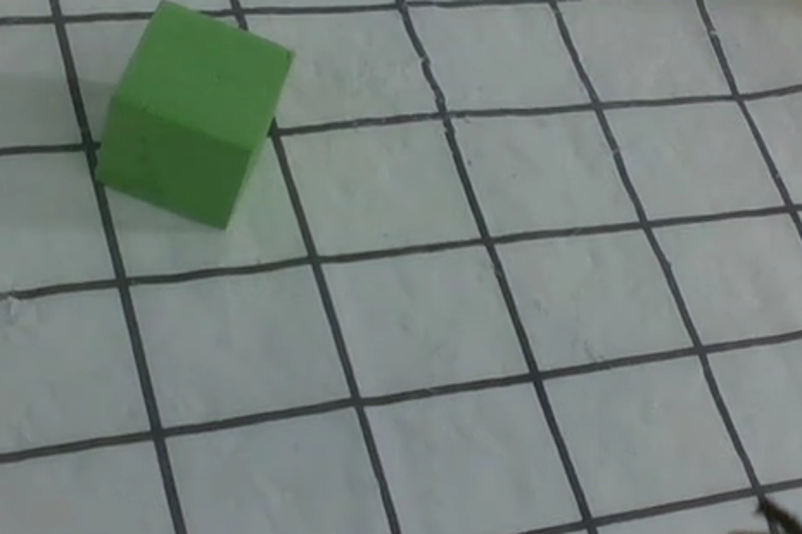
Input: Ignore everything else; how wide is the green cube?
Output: A grasp on the green cube requires a jaw opening of about 37 millimeters.
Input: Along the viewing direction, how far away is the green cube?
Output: Measured from the camera, the green cube is 377 millimeters away.
